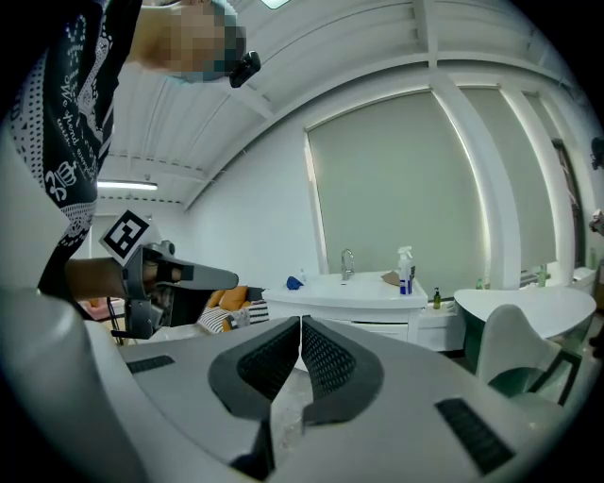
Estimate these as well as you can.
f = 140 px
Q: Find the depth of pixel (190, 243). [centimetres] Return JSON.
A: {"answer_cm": 349.3}
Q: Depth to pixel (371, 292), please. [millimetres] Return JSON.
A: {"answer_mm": 756}
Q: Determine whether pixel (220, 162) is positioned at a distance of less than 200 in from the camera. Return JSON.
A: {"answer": true}
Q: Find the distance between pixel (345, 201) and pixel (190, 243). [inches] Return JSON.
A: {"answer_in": 168.4}
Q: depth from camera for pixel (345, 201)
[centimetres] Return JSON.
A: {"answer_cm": 136.2}
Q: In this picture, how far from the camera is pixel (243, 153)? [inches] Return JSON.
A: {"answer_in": 80.2}
